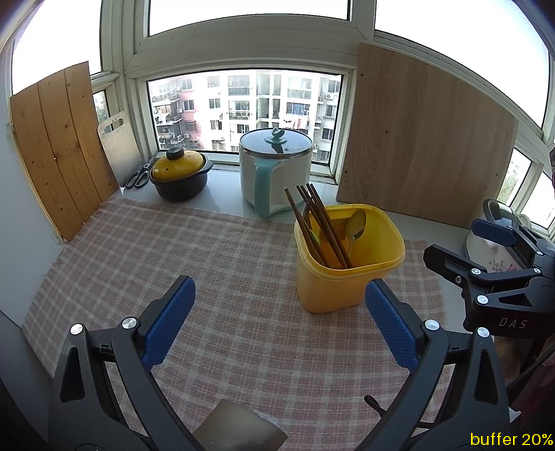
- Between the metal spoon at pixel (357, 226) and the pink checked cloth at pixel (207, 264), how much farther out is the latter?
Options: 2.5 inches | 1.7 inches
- 2.5 inches
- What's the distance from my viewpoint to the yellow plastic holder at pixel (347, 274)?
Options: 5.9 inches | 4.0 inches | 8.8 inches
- 8.8 inches
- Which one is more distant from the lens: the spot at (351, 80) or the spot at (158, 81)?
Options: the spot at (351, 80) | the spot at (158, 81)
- the spot at (158, 81)
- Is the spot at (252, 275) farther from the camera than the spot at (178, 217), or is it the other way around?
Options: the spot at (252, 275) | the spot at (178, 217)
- the spot at (178, 217)
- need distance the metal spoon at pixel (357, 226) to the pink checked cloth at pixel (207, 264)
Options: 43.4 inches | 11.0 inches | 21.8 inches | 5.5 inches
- 11.0 inches
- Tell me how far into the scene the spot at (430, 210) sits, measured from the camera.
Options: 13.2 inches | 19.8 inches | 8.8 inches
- 19.8 inches
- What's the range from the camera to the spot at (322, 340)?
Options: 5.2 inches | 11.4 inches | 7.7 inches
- 11.4 inches
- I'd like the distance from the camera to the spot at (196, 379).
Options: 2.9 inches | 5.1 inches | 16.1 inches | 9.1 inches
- 9.1 inches
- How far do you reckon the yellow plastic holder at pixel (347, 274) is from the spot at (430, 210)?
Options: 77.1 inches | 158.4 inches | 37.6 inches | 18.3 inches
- 18.3 inches
